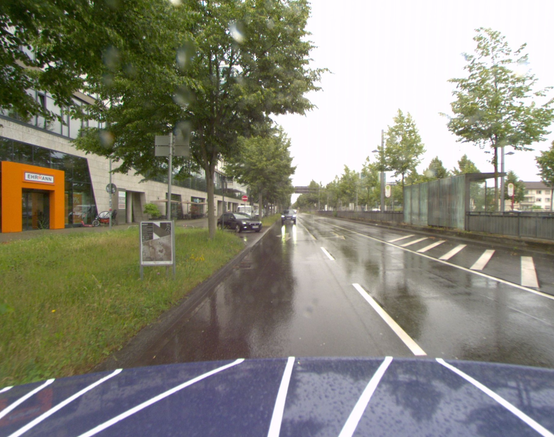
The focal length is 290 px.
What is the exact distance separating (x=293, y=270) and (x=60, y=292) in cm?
510

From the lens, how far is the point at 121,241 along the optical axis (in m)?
12.4

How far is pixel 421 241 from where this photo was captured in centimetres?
1390

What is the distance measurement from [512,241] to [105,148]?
15119mm

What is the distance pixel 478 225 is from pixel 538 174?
48.5 ft

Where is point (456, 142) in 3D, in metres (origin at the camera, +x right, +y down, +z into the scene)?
(8.05, -3.38, 12.38)

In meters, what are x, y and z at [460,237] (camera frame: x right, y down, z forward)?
(8.53, 0.89, 12.91)

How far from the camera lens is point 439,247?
11.7m

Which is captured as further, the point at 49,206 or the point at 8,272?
the point at 49,206

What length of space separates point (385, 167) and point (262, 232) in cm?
1058

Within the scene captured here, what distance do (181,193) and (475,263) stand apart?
135ft

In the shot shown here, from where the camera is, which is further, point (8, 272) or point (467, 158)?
point (467, 158)

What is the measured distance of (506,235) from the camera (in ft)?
33.8

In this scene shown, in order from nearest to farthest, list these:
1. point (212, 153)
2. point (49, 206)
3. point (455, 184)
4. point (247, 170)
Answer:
point (212, 153) < point (455, 184) < point (49, 206) < point (247, 170)

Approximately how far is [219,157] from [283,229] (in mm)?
25392

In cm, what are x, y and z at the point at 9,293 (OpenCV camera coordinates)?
(-441, 124, 506)

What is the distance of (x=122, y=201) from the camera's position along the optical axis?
27402mm

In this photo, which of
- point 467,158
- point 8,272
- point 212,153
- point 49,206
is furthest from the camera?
point 467,158

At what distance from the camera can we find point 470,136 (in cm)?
1065

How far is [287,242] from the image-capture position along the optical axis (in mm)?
14879

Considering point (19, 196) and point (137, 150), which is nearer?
point (137, 150)

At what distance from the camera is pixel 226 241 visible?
12.8 m

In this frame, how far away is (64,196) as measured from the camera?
20.9m
